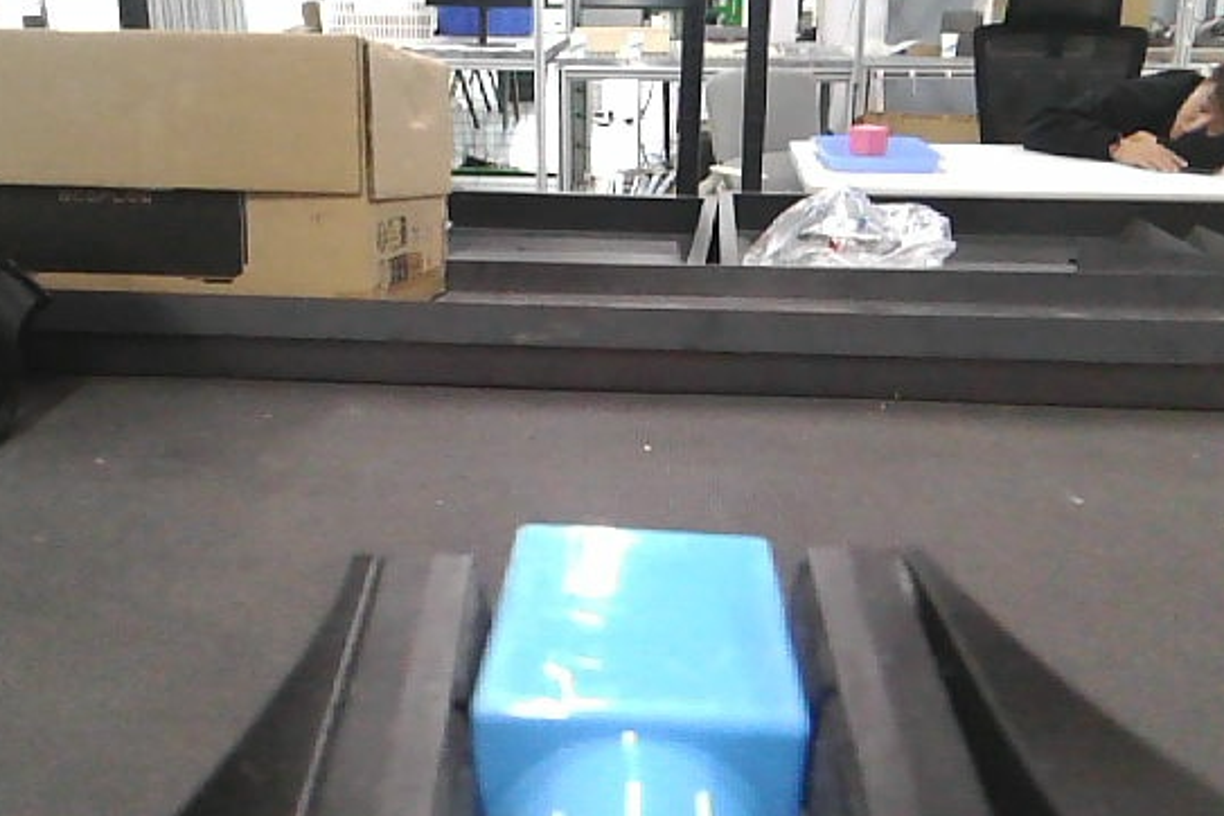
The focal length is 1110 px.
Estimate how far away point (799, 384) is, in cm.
92.5
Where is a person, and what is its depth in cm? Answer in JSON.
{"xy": [1177, 111], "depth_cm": 226.7}
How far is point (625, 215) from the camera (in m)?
1.774
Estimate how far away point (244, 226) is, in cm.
94.5
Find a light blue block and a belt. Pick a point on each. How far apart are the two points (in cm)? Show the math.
Light blue block: at (636, 661), depth ≈ 9.3 cm
Belt: at (183, 503), depth ≈ 74.7 cm
Offset across the image ≈ 31.1 cm
Depth offset = 74.7 − 9.3 = 65.4 cm
Distance = √(offset across the image² + depth offset²) = √(31.1² + 65.4²) = 72.4 cm
